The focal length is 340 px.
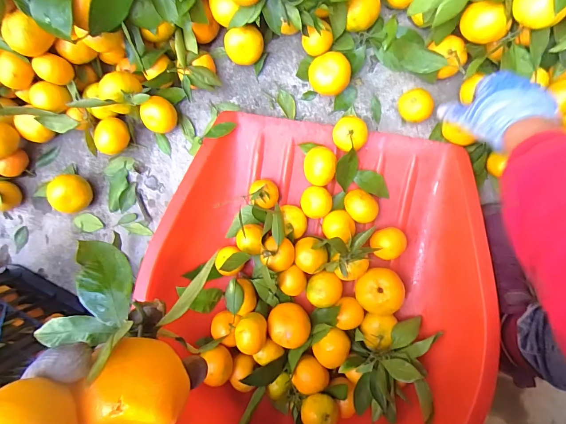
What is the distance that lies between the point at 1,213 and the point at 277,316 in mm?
536

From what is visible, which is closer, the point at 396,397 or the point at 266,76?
the point at 396,397

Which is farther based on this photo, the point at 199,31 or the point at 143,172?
the point at 143,172

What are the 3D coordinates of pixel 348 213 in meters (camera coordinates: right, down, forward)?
(0.098, 0.003, 0.517)

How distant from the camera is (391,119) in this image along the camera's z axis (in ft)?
1.772

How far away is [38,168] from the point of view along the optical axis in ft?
2.050

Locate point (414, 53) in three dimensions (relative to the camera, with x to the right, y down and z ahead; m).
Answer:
(0.184, -0.222, 0.481)

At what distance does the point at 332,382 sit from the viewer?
1.734 feet

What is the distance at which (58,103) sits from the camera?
0.561 metres

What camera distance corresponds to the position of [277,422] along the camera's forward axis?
527 millimetres

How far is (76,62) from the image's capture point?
1.740 ft

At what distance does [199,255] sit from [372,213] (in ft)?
0.907

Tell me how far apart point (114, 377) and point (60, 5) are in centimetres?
45.9

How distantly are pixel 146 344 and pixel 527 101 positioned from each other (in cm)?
42.6

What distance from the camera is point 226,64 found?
0.562 metres

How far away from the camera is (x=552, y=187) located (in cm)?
28.1

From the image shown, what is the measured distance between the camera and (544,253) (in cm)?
26.9

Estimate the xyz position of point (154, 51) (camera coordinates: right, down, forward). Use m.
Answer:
(-0.200, -0.249, 0.534)

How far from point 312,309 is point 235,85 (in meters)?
0.387

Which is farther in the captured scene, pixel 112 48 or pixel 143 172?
pixel 143 172

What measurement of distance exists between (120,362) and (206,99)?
47.6 cm
